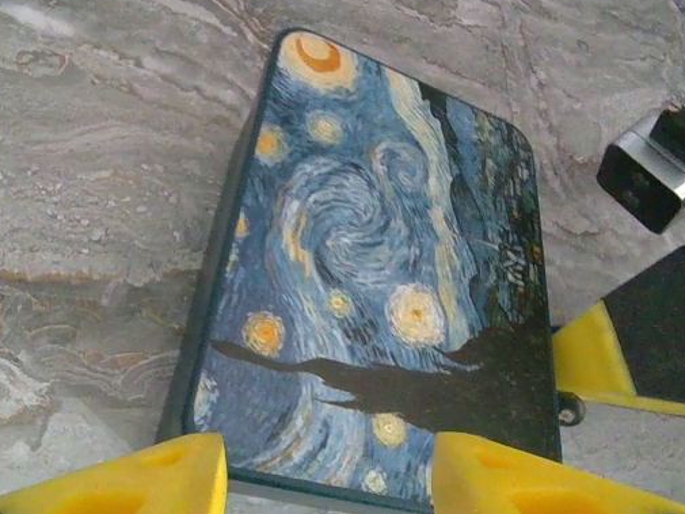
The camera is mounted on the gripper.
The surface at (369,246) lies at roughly 19 cm from the camera.
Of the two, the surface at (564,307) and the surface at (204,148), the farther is the surface at (564,307).
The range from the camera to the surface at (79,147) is 23 cm.
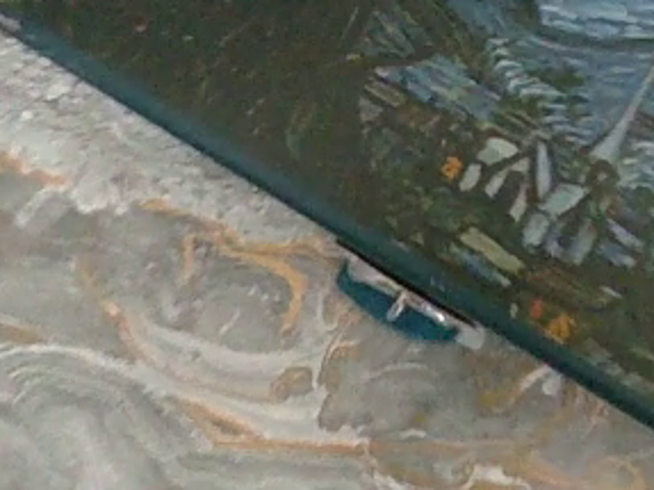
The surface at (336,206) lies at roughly 12 cm from the camera.
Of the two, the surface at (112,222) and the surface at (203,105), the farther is the surface at (112,222).
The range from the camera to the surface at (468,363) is 19 cm.
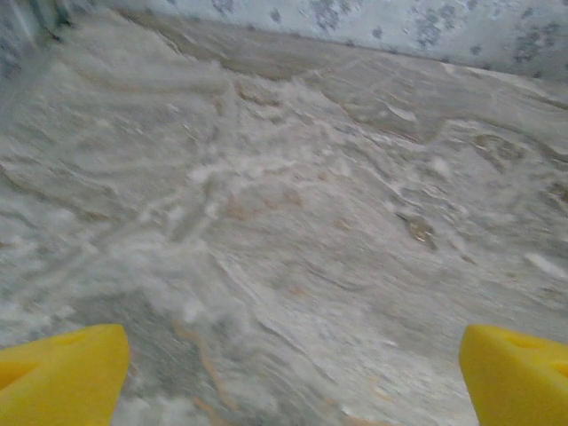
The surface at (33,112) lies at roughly 28 cm from the camera.
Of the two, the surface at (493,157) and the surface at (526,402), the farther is the surface at (493,157).
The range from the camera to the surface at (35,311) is 20 cm.
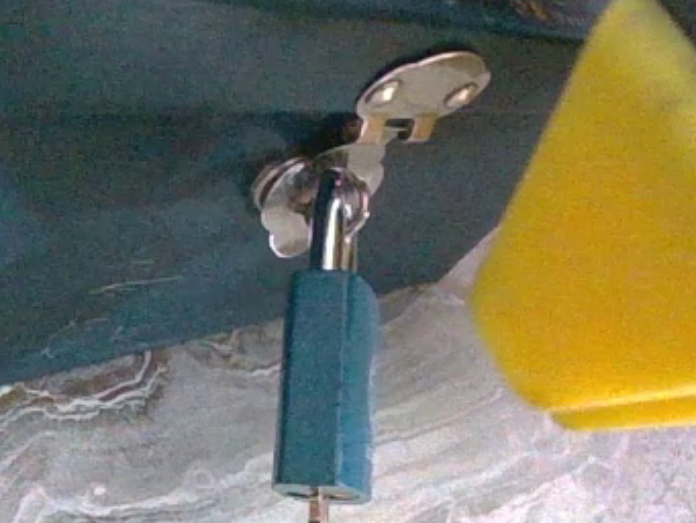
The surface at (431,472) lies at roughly 16 cm from the camera.
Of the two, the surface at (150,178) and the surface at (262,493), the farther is the surface at (262,493).
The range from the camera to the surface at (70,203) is 9 cm.
